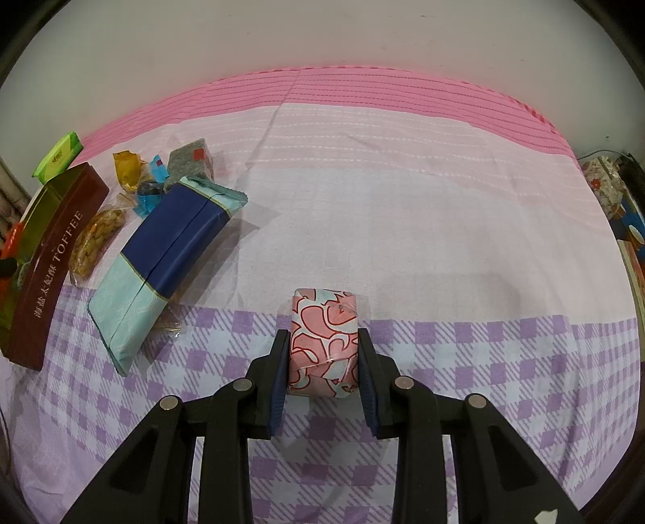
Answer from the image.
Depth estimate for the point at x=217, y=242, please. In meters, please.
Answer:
0.157 m
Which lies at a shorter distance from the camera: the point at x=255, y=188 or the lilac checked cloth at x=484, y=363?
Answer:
the lilac checked cloth at x=484, y=363
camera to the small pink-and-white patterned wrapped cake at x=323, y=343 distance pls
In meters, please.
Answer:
0.102 m
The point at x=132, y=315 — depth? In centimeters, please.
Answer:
10.4 cm
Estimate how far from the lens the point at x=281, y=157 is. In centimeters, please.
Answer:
19.3 cm
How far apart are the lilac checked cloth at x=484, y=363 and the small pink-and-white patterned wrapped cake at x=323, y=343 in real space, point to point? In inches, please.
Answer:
3.8 in
